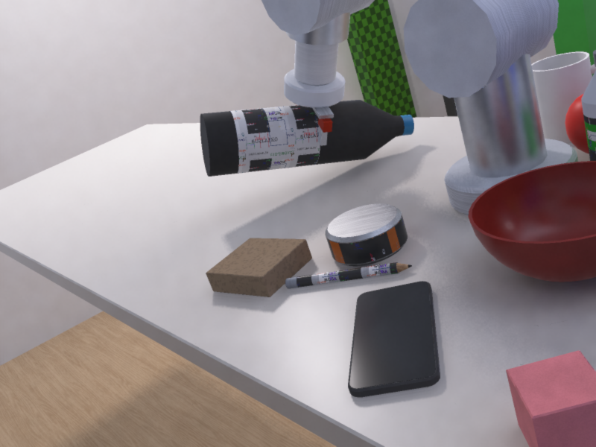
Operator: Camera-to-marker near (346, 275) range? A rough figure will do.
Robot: 25 in
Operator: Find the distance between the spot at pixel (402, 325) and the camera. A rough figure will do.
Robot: 21 in
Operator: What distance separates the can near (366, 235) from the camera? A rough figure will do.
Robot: 26 in
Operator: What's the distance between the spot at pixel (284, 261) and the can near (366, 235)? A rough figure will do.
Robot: 4 in
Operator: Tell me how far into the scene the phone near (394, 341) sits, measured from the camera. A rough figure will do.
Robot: 20 in
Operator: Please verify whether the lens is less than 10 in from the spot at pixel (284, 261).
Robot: no
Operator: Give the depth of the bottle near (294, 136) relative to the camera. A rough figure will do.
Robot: 35 in
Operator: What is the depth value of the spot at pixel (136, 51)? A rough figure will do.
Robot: 112 in
